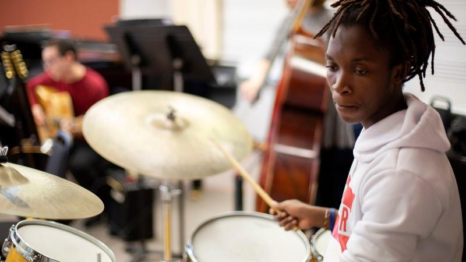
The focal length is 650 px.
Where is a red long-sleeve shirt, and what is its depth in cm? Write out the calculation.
Pixel: (75, 89)
Edges: (26, 87), (108, 91)
Apparent size = √((108 - 26)² + (91 - 87)²) = 82 px
Physical size ≈ 43.9 cm
Distance from the camera = focal length × physical size / apparent size = 650 × 43.9 / 82 = 348.0 cm
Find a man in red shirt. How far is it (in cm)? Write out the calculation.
Pixel: (82, 102)
Edges: (56, 41), (105, 201)
Apparent size = √((105 - 56)² + (201 - 41)²) = 167 px
Physical size ≈ 88.7 cm
Distance from the camera = focal length × physical size / apparent size = 650 × 88.7 / 167 = 345.2 cm
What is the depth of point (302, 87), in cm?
284.5
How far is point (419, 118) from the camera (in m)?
1.66
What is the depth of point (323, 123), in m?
2.85
